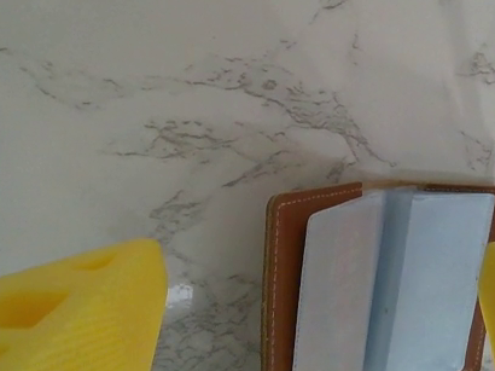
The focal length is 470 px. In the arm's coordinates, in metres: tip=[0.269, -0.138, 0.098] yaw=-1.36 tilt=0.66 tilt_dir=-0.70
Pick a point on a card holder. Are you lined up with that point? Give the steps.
Card holder: pixel (280, 290)
Spot straight below the gripper: (197, 172)
Error right in the image ≈ 0.015 m
Error up in the image ≈ -0.032 m
Image right, in the arm's axes = (cos(yaw), sin(yaw)) = (cos(-1.36), sin(-1.36)) = (0.209, -0.978)
Image up, in the arm's axes = (-sin(yaw), cos(yaw)) = (0.978, 0.209)
Move = error right * image right + error up * image up = 0.015 * (0.209, -0.978) + (-0.032) * (0.978, 0.209) = (-0.028, -0.021) m
Goal = tip + move = (0.269, -0.138) + (-0.028, -0.021) = (0.241, -0.159) m
Length of the move = sqrt((-0.028)^2 + (-0.021)^2) = 0.035 m
Lined up (within 0.02 m)? 0.035 >= 0.02, so no
